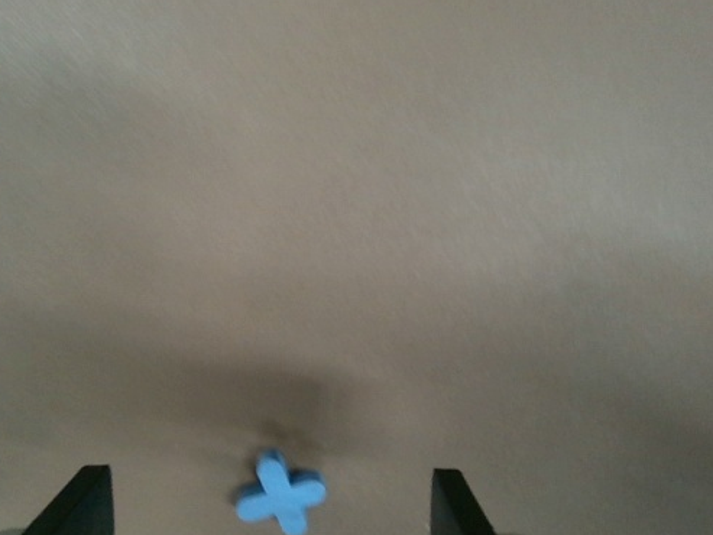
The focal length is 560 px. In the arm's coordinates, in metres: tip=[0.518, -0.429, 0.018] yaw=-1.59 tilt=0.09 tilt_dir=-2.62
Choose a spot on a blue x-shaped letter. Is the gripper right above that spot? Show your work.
Blue x-shaped letter: pixel (278, 492)
Going straight down, the gripper lands at: (272, 477)
Error right in the picture ≈ 0.002 m
Error up in the picture ≈ -0.006 m
Picture right, in the arm's axes = (cos(yaw), sin(yaw)) = (cos(-1.59), sin(-1.59)) = (-0.019, -1.000)
Picture up, in the arm's axes = (-sin(yaw), cos(yaw)) = (1.000, -0.019)
Move = error right * picture right + error up * picture up = 0.002 * (-0.019, -1.000) + (-0.006) * (1.000, -0.019) = (-0.006, -0.002) m
New position = tip + move = (0.518, -0.429) + (-0.006, -0.002) = (0.512, -0.431) m
Distance to move = sqrt((-0.006)^2 + (-0.002)^2) = 0.006 m
Lined up (within 0.02 m)? 0.006 < 0.02, so yes
